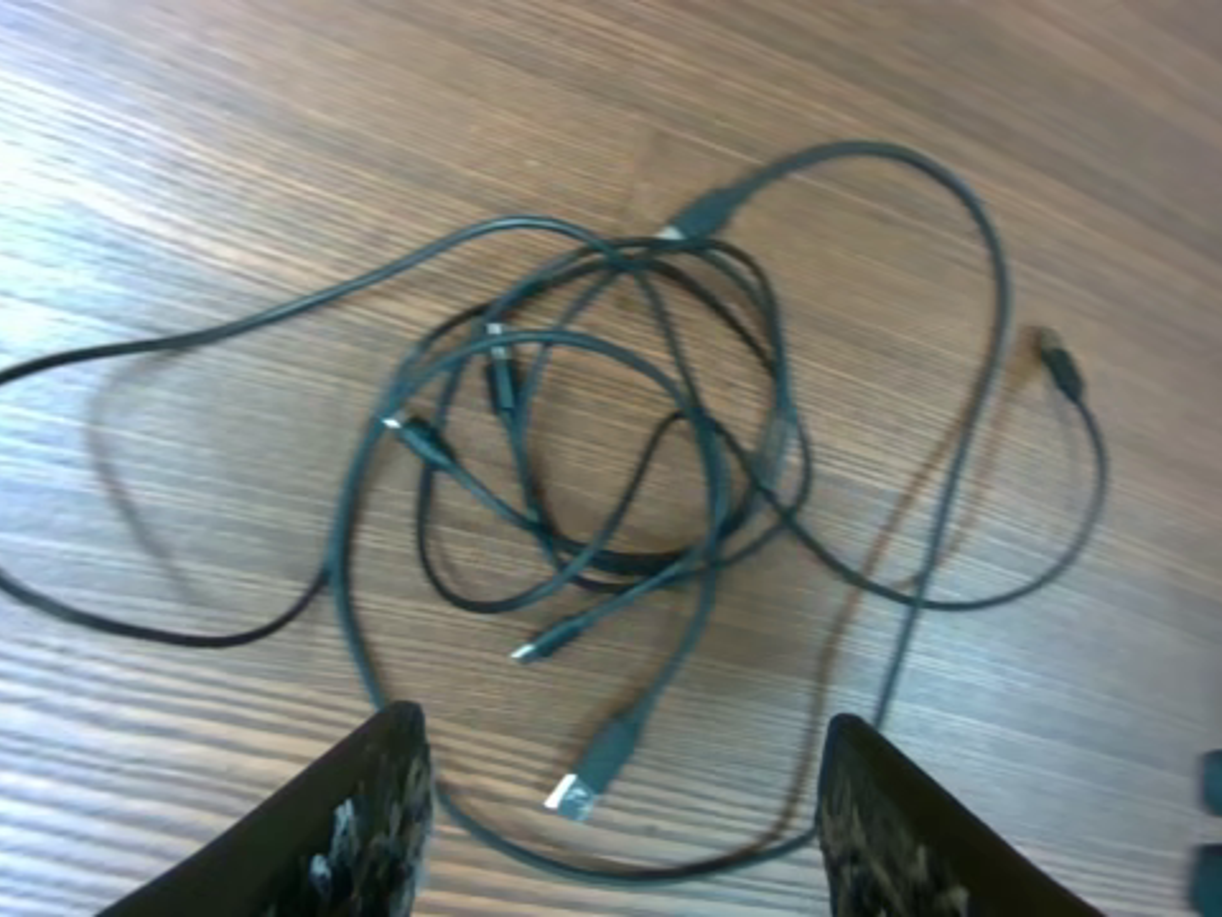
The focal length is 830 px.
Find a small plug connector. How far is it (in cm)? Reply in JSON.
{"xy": [614, 742], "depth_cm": 28.8}
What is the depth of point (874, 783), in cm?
7.6
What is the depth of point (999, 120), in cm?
35.0
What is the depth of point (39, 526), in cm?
24.1
